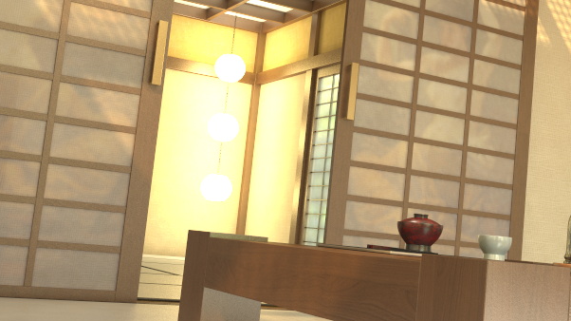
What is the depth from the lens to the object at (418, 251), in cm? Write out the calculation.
Edge pixels: (319, 243), (548, 263)
Real span across the line of sight ≈ 50.2 cm
Apparent span = sqrt((548 - 319)^2 + (263 - 243)^2) = 230 px
Focal length ≈ 840 px
Distance = focal length * real span / apparent span = 840 * 50.2 / 230 = 183.3 cm
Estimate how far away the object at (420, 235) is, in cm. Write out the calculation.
Edge pixels: (397, 229), (442, 229)
Real span across the line of sight ≈ 9.7 cm
Apparent span = 442 - 397 = 45 px
Distance = focal length * real span / apparent span = 840 * 9.7 / 45 = 181.1 cm
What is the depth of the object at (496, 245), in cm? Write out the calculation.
Edge pixels: (478, 242), (511, 242)
Real span across the line of sight ≈ 7.3 cm
Apparent span = 511 - 478 = 33 px
Distance = focal length * real span / apparent span = 840 * 7.3 / 33 = 185.8 cm
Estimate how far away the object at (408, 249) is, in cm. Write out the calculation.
Edge pixels: (366, 246), (435, 251)
Real span across the line of sight ≈ 16.0 cm
Apparent span = sqrt((435 - 366)^2 + (251 - 246)^2) = 69 px
Distance = focal length * real span / apparent span = 840 * 16.0 / 69 = 194.8 cm
